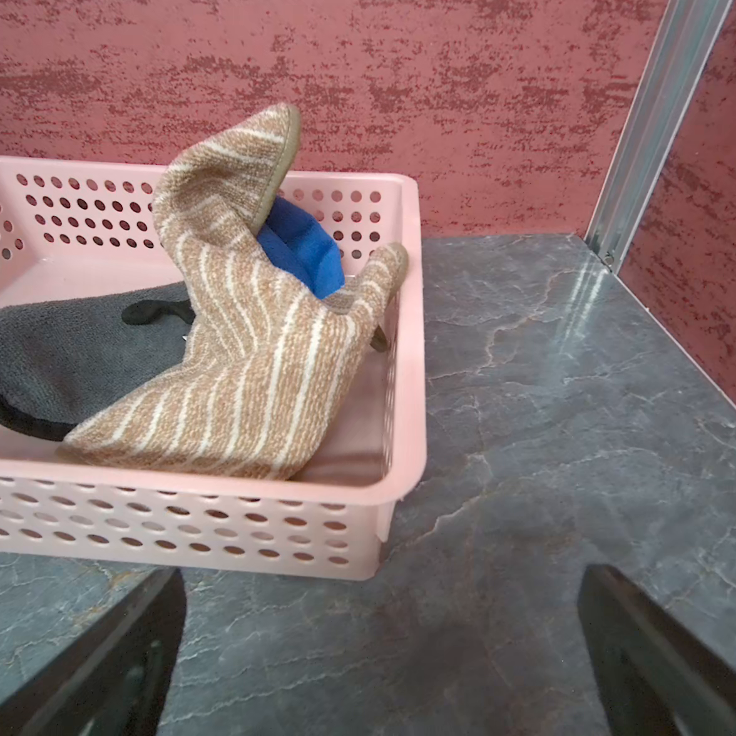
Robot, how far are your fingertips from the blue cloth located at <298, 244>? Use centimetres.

26.7

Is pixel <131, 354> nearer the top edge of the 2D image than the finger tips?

yes

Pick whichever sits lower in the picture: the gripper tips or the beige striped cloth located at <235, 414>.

the gripper tips

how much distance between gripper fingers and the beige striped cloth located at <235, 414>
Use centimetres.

10.9

